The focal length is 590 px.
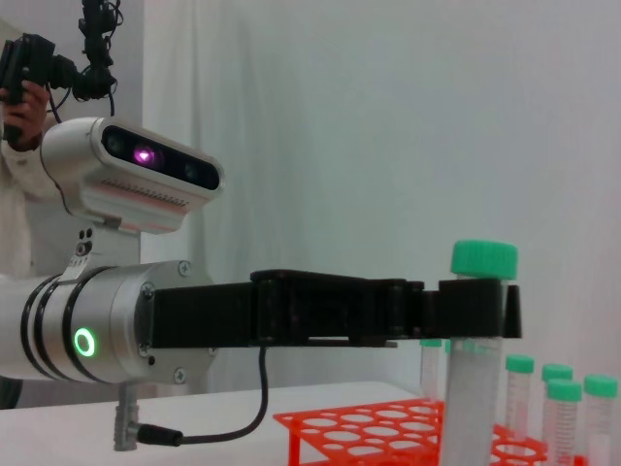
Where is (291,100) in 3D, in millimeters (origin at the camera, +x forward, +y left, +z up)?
(1055, 46, 240)

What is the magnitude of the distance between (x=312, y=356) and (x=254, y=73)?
1.870ft

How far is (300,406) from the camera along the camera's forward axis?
0.698m

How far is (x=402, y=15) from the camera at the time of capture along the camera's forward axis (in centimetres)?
81.6

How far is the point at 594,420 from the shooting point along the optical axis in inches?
16.55

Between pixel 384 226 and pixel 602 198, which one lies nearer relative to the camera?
pixel 602 198

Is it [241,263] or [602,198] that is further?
[241,263]

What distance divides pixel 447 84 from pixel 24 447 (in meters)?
0.608

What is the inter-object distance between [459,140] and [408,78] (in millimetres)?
138

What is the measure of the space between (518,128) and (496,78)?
0.231 feet

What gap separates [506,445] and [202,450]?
0.900 feet

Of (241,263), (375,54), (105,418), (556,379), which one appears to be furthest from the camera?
(241,263)

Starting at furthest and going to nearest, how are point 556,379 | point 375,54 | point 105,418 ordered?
point 375,54 > point 105,418 > point 556,379

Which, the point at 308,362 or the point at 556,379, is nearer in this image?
the point at 556,379

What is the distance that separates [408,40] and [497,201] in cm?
27.5

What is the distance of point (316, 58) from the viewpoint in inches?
39.11

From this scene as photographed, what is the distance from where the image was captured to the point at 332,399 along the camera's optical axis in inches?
28.82

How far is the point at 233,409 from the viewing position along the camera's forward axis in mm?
686

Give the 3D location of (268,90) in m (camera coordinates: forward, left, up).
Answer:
(1.126, 0.093, 0.275)

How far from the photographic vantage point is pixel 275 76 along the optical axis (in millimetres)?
1107

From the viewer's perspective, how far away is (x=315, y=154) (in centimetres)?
99.0

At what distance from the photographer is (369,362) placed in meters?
0.865

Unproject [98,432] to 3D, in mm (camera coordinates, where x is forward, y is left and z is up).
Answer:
(587, 216, -196)
